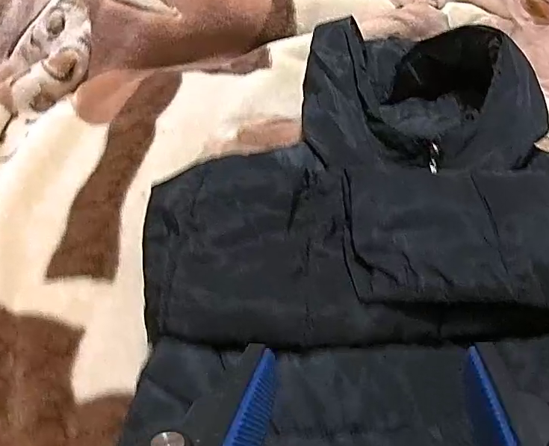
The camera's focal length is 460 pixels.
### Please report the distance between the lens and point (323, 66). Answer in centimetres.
45.9 centimetres

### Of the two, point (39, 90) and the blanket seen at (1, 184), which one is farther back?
Point (39, 90)

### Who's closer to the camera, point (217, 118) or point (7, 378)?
Point (7, 378)

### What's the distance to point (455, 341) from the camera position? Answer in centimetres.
29.0 centimetres

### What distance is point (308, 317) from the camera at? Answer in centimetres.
29.1 centimetres

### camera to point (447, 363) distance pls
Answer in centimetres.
27.8 centimetres

